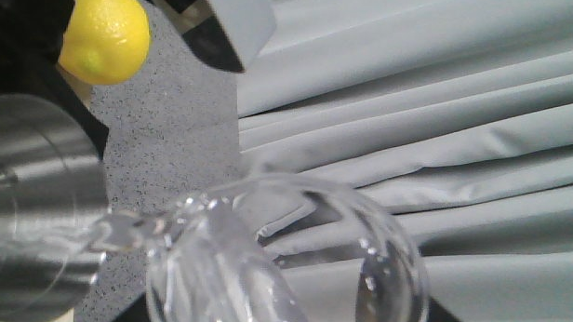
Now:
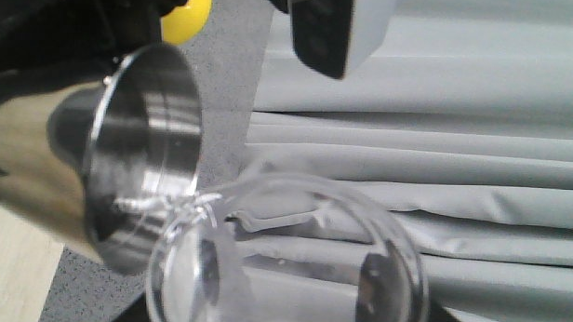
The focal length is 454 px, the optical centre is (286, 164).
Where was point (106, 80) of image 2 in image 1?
moved
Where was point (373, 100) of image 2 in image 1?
[351, 74]
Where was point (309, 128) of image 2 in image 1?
[297, 119]
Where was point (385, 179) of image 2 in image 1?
[383, 146]
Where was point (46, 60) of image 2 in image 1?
moved
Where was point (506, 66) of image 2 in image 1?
[471, 1]
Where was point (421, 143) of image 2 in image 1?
[409, 102]
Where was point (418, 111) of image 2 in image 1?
[397, 71]
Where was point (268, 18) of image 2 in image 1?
hidden
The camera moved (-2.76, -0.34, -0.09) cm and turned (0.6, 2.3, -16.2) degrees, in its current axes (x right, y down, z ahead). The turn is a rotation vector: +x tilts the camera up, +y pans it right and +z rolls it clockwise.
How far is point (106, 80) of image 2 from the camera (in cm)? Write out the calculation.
Match in image 1: it moved, so can't triangulate
Depth ≈ 8.2 cm
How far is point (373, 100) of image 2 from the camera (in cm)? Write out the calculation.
Match in image 1: (351, 74)
Lens distortion: small
Corrected for the turn = (351, 74) rotated by (-0.6, -2.3, 16.2) degrees = (354, 98)
Disparity in x = 354 - 373 = -19 px
Pixels from centre = 354 - 286 = 68 px
Depth = (focal length · move right - pixels from centre · move ahead) / disparity = (454 · (-2.76) - 68 · (-0.09)) / (-19) = (-1253.04 - (-6.12)) / (-19) = -1246.92 / (-19) = 65.6 cm
